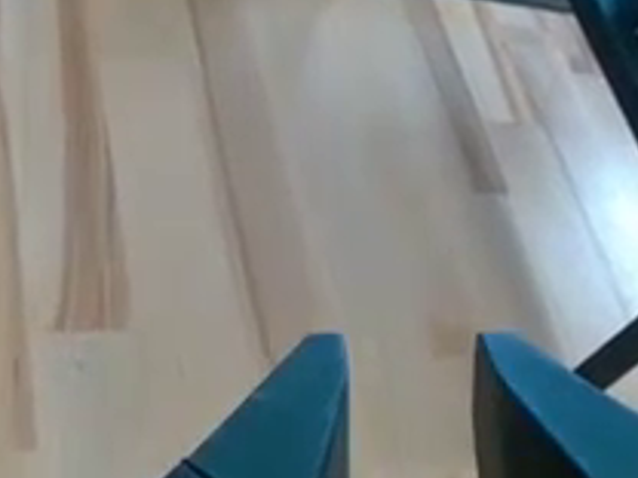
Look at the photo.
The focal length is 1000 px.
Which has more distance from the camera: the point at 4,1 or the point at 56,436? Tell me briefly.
I'd go with the point at 4,1.

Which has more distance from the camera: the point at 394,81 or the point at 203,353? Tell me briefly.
I'd go with the point at 394,81.

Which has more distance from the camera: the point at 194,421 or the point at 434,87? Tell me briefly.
I'd go with the point at 434,87.

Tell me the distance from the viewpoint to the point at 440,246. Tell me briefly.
It's about 50.3 cm away.

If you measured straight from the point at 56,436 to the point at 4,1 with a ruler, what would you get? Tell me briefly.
Just about 22.4 cm.

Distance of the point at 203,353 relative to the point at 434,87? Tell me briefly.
roughly 23.7 cm

